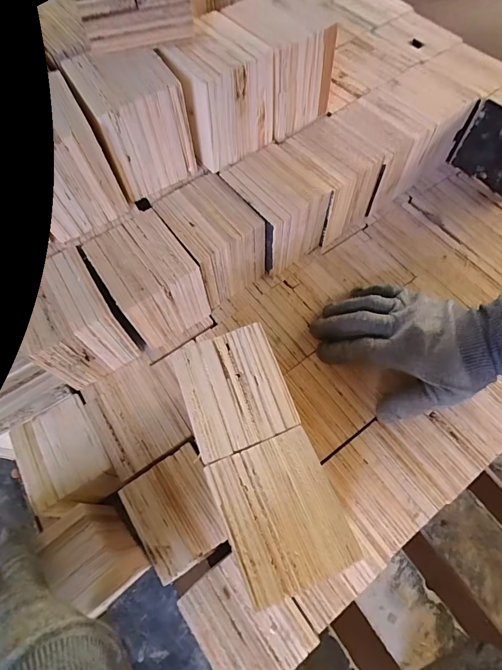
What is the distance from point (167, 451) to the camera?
1.161ft

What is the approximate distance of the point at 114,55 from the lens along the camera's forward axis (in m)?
0.319

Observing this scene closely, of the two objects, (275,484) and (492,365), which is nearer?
(275,484)

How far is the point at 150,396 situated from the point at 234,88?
0.300 metres

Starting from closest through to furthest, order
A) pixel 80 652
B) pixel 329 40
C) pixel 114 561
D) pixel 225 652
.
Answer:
pixel 80 652 < pixel 225 652 < pixel 114 561 < pixel 329 40

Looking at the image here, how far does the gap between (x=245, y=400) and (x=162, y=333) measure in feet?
0.484

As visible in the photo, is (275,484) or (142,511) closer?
(275,484)

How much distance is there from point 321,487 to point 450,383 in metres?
0.166

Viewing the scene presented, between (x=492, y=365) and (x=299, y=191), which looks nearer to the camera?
(x=492, y=365)

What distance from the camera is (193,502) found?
333 mm

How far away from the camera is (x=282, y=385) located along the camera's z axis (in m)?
0.282

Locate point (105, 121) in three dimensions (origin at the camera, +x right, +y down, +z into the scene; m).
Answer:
(-0.117, -0.172, 0.295)

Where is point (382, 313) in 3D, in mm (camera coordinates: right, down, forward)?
(133, -22, 372)

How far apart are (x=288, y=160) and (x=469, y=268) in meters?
0.247

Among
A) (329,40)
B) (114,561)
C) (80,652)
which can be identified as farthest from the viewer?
(329,40)

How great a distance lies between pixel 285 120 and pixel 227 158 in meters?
0.080

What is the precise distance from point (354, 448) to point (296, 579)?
147 mm

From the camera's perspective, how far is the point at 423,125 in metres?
0.410

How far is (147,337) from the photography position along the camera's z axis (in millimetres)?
373

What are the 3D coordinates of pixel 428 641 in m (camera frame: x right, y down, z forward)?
(0.170, 0.294, 0.352)

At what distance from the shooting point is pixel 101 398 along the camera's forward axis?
1.251 ft

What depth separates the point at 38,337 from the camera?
311mm

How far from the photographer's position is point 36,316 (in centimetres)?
32.0
